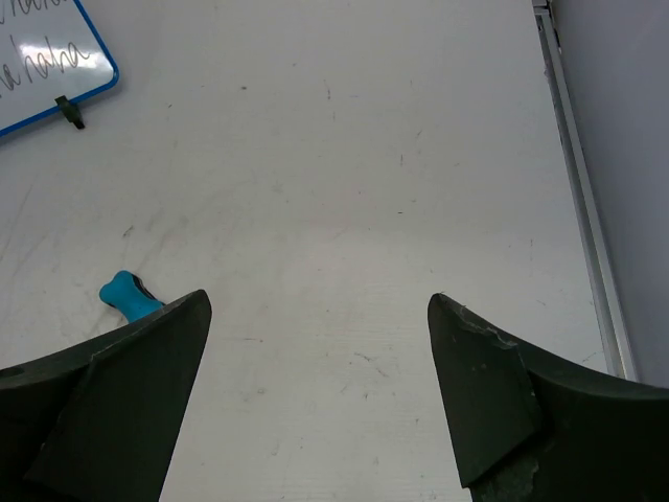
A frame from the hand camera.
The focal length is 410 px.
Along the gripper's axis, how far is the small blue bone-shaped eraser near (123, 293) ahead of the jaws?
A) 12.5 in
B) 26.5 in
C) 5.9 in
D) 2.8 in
C) 5.9 in
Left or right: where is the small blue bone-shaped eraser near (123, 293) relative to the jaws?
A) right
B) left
B) left
